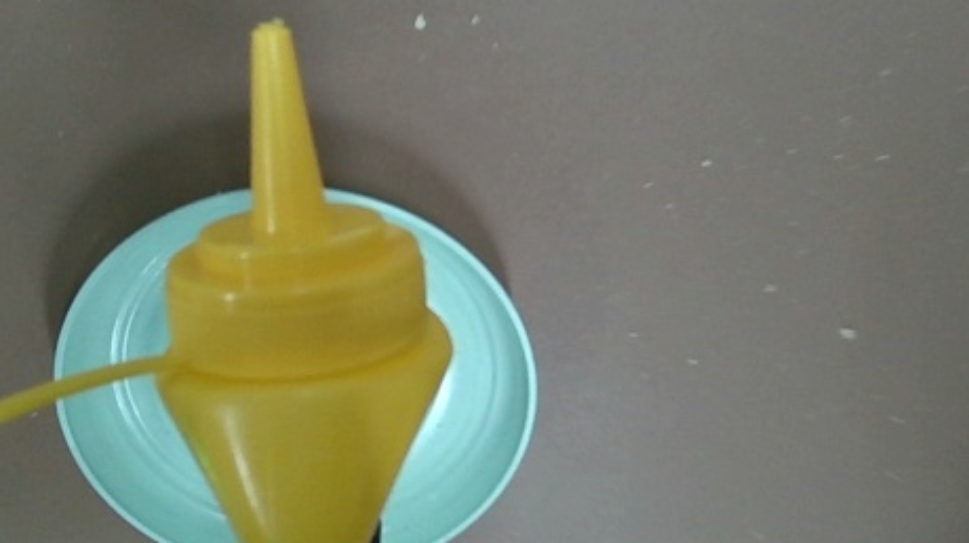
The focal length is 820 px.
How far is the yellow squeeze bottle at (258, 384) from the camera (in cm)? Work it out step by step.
Actual size ~ 3.8 cm
Edges: (166, 356), (414, 433)
Size in the image = sqrt((414 - 166)**2 + (433 - 356)**2) = 260 px
Depth = focal length * actual size / size in the image = 820 * 3.8 / 260 = 12.0 cm
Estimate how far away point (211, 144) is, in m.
0.311
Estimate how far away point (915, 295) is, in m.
0.359
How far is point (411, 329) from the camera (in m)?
0.116
